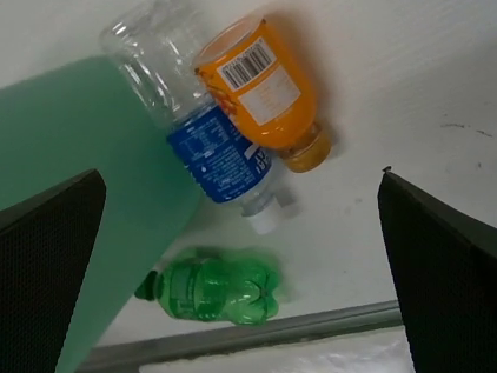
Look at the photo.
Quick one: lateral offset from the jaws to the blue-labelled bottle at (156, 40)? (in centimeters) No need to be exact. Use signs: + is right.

-8

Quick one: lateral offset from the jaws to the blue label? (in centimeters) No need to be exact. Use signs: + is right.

-2

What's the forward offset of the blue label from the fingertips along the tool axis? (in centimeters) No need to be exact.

12

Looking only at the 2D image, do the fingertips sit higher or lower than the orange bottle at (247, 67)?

lower

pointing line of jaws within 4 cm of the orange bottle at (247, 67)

no

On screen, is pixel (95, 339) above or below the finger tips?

below

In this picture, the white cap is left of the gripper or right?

right

